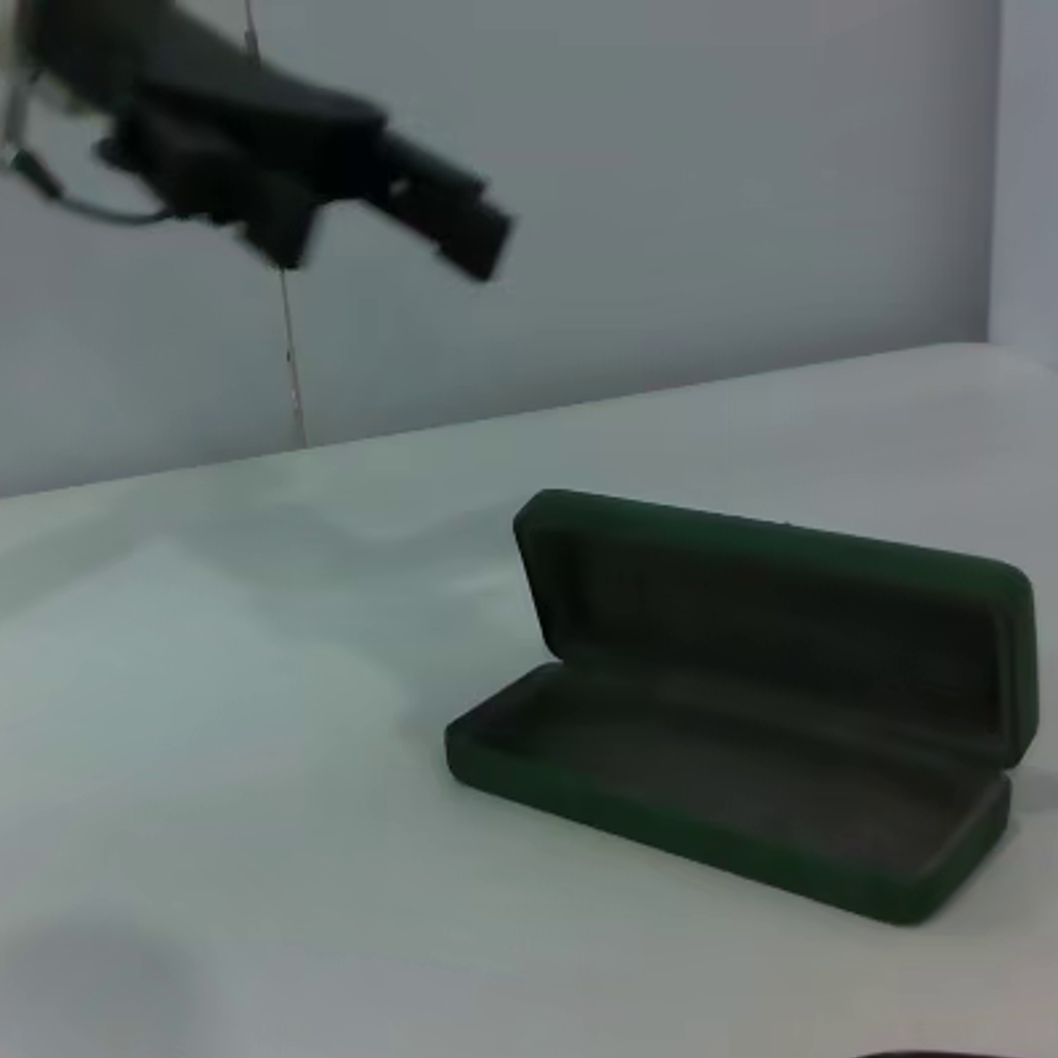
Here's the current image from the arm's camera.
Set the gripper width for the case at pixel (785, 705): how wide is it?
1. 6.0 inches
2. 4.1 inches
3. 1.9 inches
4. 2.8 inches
2
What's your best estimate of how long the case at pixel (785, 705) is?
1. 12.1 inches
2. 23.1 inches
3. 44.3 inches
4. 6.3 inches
4
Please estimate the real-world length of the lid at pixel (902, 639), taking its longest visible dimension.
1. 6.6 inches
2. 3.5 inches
1
